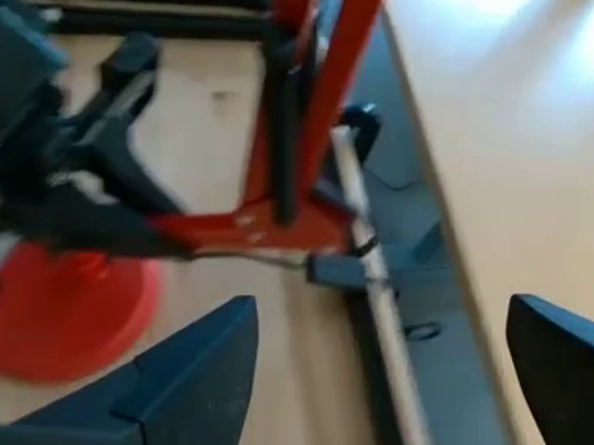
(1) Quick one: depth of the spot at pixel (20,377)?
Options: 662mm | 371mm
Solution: 371mm
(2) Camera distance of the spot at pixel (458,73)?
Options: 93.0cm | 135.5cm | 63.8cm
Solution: 63.8cm
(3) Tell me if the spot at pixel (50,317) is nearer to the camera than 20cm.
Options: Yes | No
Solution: No
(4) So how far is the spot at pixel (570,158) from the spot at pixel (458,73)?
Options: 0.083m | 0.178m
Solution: 0.178m
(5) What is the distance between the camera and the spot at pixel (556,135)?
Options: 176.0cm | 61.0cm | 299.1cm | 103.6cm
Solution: 61.0cm
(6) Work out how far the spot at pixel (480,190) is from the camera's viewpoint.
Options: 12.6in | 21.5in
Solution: 21.5in
